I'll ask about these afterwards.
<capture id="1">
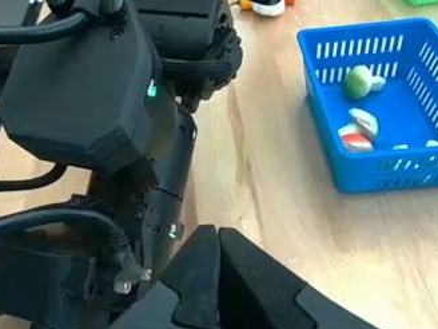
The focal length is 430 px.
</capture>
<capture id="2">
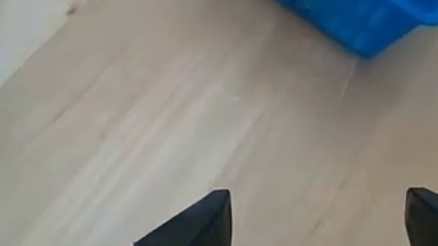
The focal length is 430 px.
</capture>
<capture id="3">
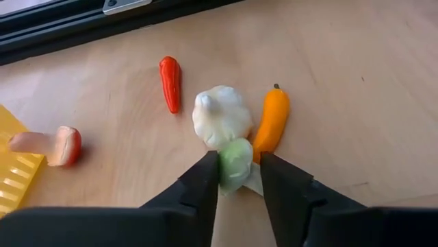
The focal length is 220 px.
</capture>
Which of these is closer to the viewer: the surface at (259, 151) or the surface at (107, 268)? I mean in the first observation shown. the surface at (107, 268)
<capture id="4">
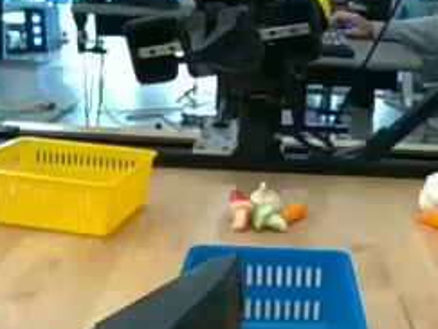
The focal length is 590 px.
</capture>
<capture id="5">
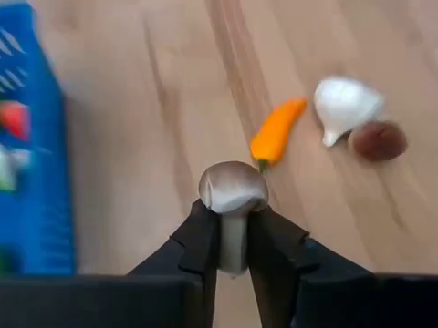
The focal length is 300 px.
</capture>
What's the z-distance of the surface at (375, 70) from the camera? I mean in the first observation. The surface at (375, 70) sits about 41 centimetres away.
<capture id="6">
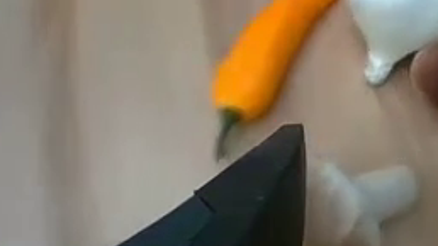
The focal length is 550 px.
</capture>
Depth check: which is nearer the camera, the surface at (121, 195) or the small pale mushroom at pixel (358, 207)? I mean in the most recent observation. The small pale mushroom at pixel (358, 207), by the look of it.
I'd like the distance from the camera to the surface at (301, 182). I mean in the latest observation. That's 9 centimetres.
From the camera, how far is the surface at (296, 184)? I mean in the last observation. Around 9 centimetres.
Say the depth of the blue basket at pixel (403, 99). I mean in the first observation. That's 40 centimetres.
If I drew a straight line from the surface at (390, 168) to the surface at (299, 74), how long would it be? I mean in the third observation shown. I'd say 8 centimetres.
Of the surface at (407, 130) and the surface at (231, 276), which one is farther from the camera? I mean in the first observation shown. It would be the surface at (407, 130).
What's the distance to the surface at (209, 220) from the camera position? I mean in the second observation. Maybe 8 centimetres.
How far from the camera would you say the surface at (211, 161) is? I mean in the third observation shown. The surface at (211, 161) sits about 9 centimetres away.
